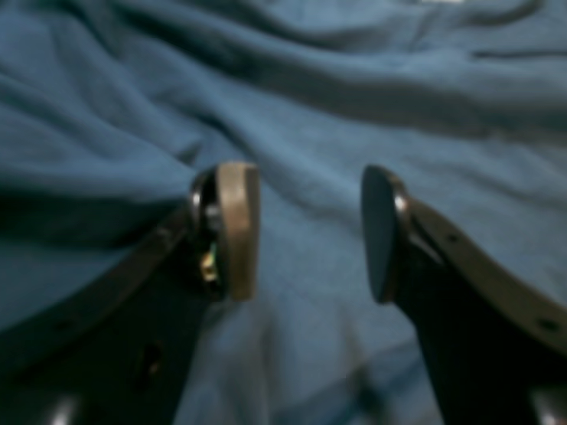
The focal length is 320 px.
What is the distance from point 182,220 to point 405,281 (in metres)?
0.063

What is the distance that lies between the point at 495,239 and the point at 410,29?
0.158 metres

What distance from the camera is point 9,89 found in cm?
17.4

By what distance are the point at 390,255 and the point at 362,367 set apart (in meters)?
0.128

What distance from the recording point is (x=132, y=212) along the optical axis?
6.79 inches

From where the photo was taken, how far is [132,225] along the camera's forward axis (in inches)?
6.90

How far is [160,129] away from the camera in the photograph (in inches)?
7.28

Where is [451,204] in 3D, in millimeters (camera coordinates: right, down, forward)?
(115, -5, 213)

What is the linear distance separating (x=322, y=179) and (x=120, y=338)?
5.96 inches

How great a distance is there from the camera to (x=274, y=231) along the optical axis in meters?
0.189

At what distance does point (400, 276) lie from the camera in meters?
0.088

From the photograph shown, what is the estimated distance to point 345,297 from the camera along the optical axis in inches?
7.59

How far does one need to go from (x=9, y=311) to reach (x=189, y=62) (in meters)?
0.157

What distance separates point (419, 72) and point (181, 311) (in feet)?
0.712

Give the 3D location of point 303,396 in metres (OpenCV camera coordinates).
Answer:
(0.012, 0.103, 0.180)

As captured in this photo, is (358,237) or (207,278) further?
(358,237)

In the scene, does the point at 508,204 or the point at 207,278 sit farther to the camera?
the point at 508,204

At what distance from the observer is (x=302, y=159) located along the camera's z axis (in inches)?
7.71

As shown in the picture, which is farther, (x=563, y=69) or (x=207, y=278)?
(x=563, y=69)

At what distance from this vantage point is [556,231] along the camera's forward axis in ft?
0.730

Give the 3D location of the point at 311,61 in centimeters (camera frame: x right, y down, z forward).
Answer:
(1.8, -9.5, 20.2)
